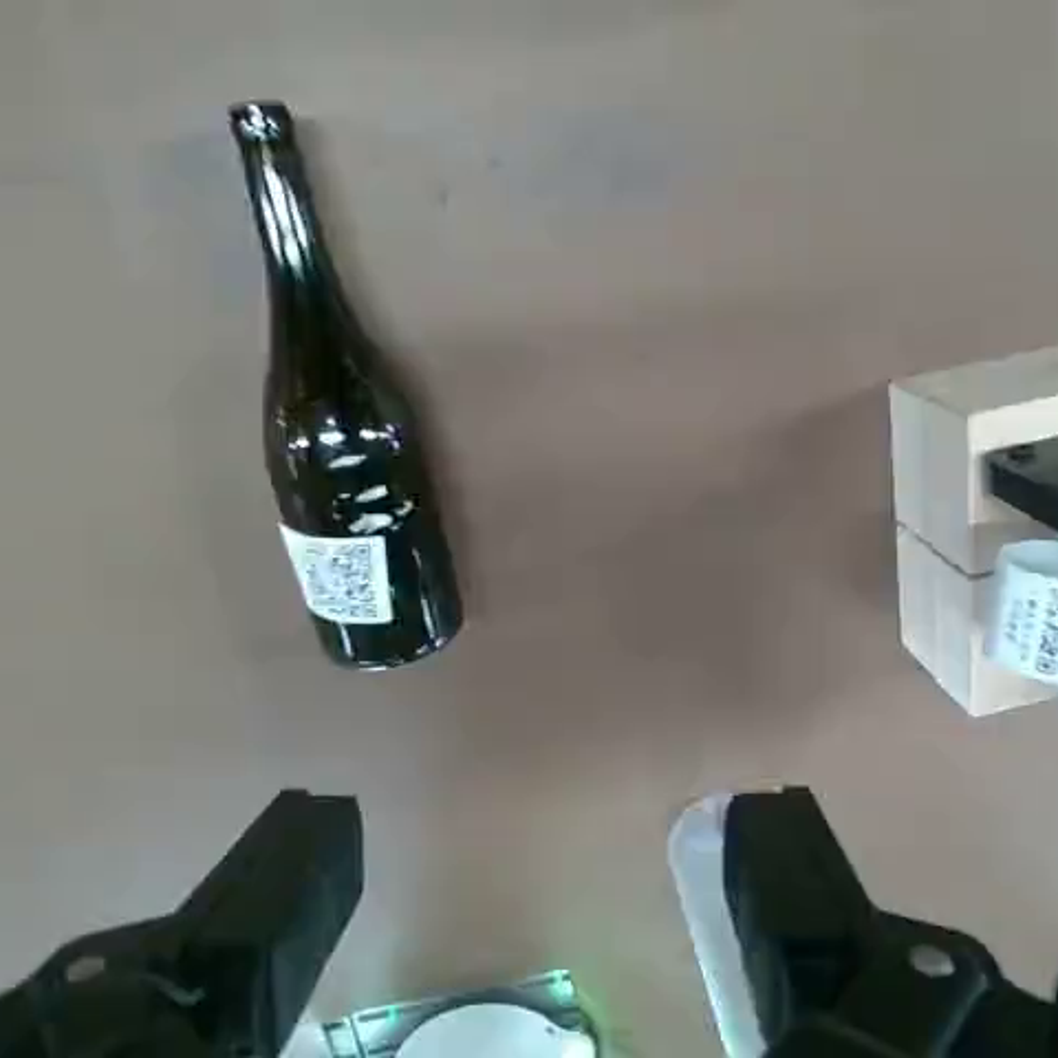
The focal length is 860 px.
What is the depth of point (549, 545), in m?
0.552
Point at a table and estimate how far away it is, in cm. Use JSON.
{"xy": [664, 333], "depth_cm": 51.4}
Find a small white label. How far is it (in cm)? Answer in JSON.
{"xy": [342, 576], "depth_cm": 45.2}
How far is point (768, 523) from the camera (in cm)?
57.0
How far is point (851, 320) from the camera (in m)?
0.528
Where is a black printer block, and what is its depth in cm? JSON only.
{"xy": [1041, 497], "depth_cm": 42.2}
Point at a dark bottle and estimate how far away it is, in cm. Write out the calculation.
Pixel: (340, 419)
Edges: (256, 102), (397, 667)
Size in the image = √((397 - 256)² + (667 - 102)²) = 582 px
True size ≈ 29.3 cm
Depth = focal length · true size / size in the image = 860 · 29.3 / 582 = 43.3 cm
